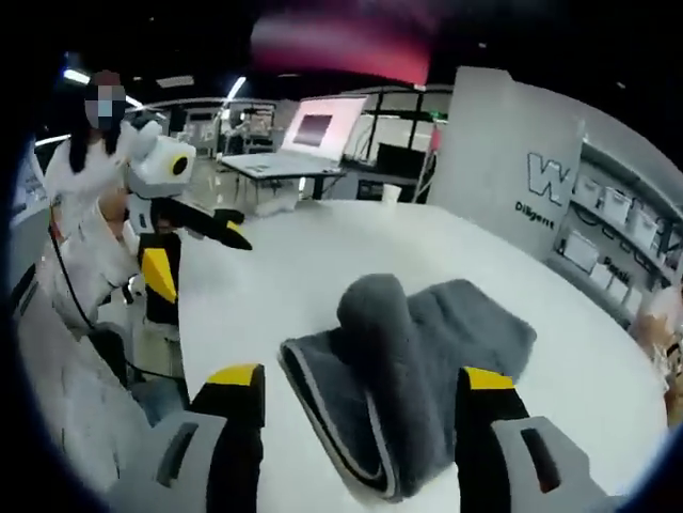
Is the spot at pixel column 242, row 245 in excess of 30 inches from the lens? Yes or no?
no
Depth order question: does the spot at pixel column 306, row 420 come after the spot at pixel column 290, row 311 going away from the camera? Yes or no?
no
distance the spot at pixel column 242, row 245 and the spot at pixel column 306, row 420
A rough figure will do.
That's roughly 9 inches.
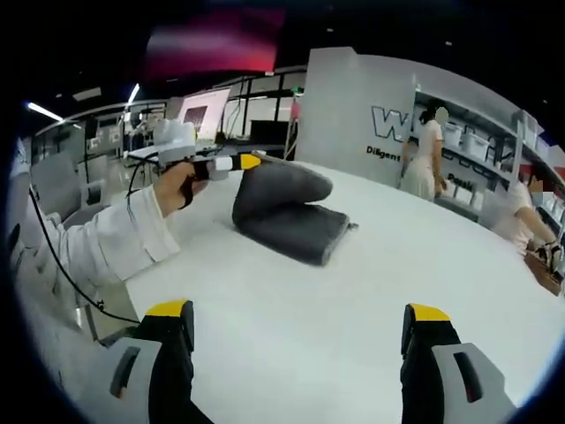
Is the spot at pixel column 350, row 67 in excess of 190 inches from the lens? Yes or no?
no
Depth order question: does the spot at pixel column 230, row 374 come after the spot at pixel column 353, row 151 going away from the camera? Yes or no?
no
distance the spot at pixel column 151, row 320 and the spot at pixel column 440, row 287
A rough figure will do.
That's roughly 16 inches.
